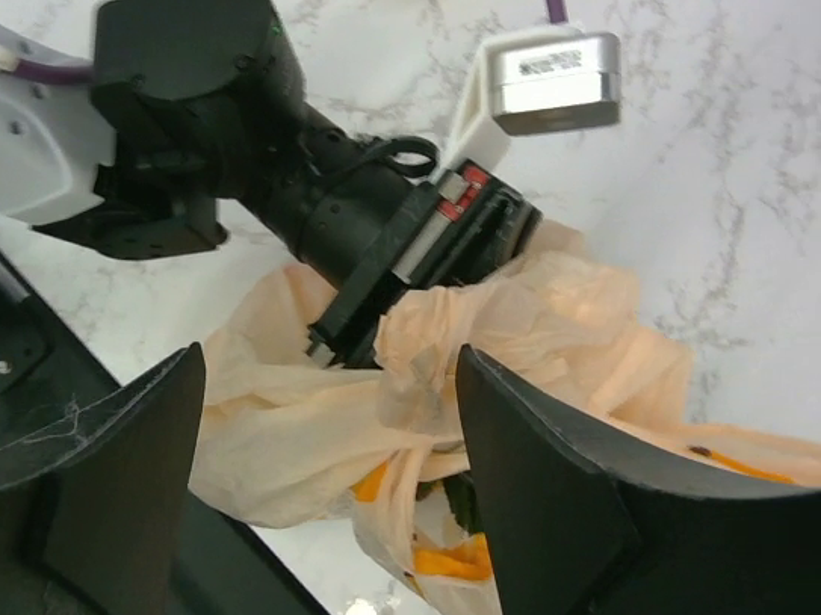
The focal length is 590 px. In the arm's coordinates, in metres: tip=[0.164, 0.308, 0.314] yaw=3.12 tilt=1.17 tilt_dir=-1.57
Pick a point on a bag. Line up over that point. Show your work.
Bag: at (295, 432)
Where the gripper would land: (338, 395)
Offset right in the image ~ -0.018 m
Offset up in the image ~ -0.012 m
Image right, in the arm's axes = (cos(yaw), sin(yaw)) = (cos(3.12), sin(3.12)) = (-1.000, 0.022)
Image up, in the arm's axes = (-sin(yaw), cos(yaw)) = (-0.022, -1.000)
Move = offset right * image right + offset up * image up = -0.018 * (-1.000, 0.022) + (-0.012) * (-0.022, -1.000) = (0.018, 0.012) m
Target = tip + move = (0.164, 0.308) + (0.018, 0.012) = (0.182, 0.320) m
Distance to move = sqrt(0.018**2 + 0.012**2) = 0.022 m
Lined up to begin with (within 0.02 m)? 0.022 >= 0.02, so no
